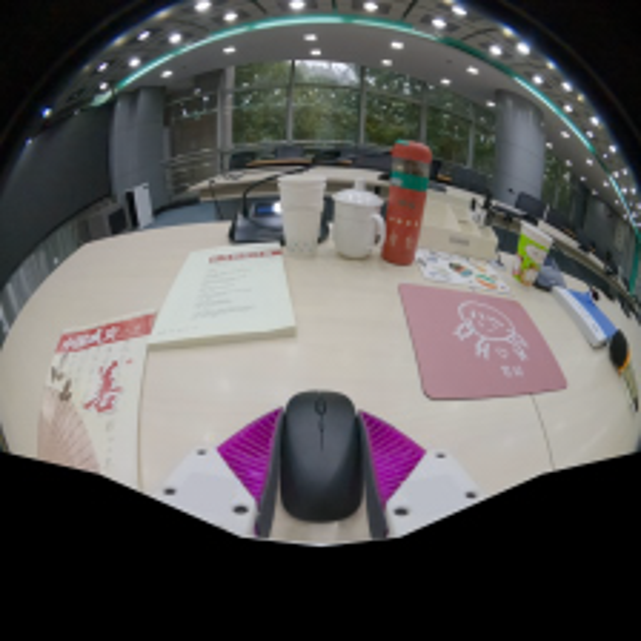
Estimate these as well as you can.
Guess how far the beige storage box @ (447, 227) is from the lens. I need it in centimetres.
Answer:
50.4 centimeters from the camera.
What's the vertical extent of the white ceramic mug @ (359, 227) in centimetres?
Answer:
It stands 11.5 centimeters high.
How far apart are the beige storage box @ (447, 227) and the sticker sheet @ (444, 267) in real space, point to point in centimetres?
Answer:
roughly 14.0 centimeters
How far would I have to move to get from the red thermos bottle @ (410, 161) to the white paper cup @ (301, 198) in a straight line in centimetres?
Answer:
I get 18.7 centimeters.
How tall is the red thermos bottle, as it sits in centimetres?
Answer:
It stands 21.2 centimeters high.
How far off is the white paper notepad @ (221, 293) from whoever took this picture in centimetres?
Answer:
About 32.5 centimeters from the camera.
